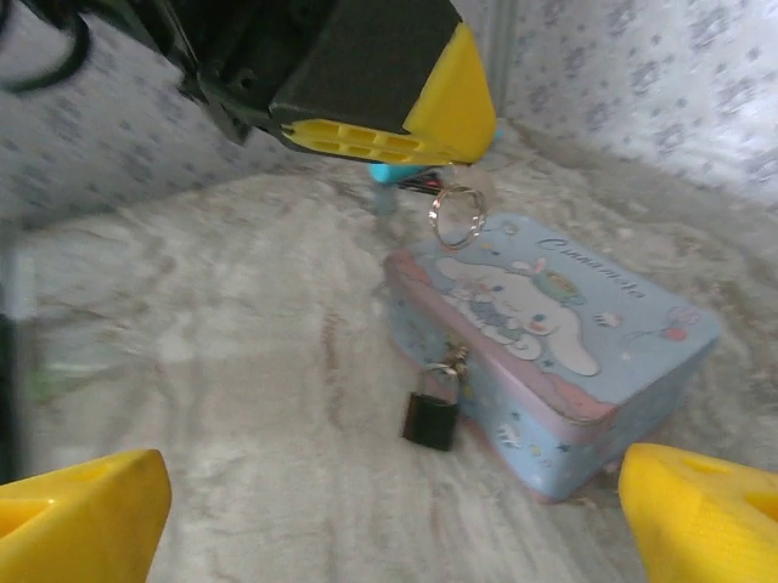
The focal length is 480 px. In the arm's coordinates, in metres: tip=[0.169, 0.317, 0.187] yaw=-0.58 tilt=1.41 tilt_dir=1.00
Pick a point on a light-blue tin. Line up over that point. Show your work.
Light-blue tin: pixel (547, 322)
Where the gripper would land: below the image
Offset right in the image ≈ 0.086 m
Offset up in the image ≈ 0.158 m
Image right, in the arm's axes = (cos(yaw), sin(yaw)) = (cos(-0.58), sin(-0.58)) = (0.836, -0.548)
Image up, in the arm's axes = (-sin(yaw), cos(yaw)) = (0.548, 0.836)
Move = offset right * image right + offset up * image up = 0.086 * (0.836, -0.548) + 0.158 * (0.548, 0.836) = (0.158, 0.085) m
Target = tip + move = (0.169, 0.317) + (0.158, 0.085) = (0.327, 0.402) m
Length of the move = sqrt(0.158^2 + 0.085^2) = 0.179 m
Lined up already (within 0.02 m)? 0.179 >= 0.02, so no
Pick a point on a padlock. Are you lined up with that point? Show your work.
Padlock: pixel (432, 414)
Where the gripper would land: below the image
Offset right in the image ≈ 0.018 m
Offset up in the image ≈ 0.136 m
Image right, in the arm's axes = (cos(yaw), sin(yaw)) = (cos(-0.58), sin(-0.58)) = (0.836, -0.548)
Image up, in the arm's axes = (-sin(yaw), cos(yaw)) = (0.548, 0.836)
Move = offset right * image right + offset up * image up = 0.018 * (0.836, -0.548) + 0.136 * (0.548, 0.836) = (0.090, 0.104) m
Target = tip + move = (0.169, 0.317) + (0.090, 0.104) = (0.259, 0.421) m
Length of the move = sqrt(0.090^2 + 0.104^2) = 0.138 m
Lined up (within 0.02 m)? 0.138 >= 0.02, so no
